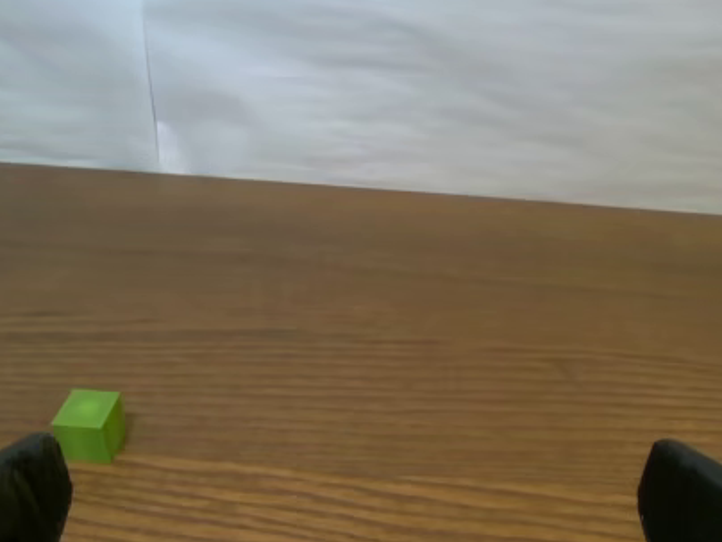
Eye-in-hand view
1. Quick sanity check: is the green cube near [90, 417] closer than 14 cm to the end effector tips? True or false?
False
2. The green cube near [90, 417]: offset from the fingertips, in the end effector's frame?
Left by 14.0 cm, down by 12.9 cm and forward by 16.1 cm
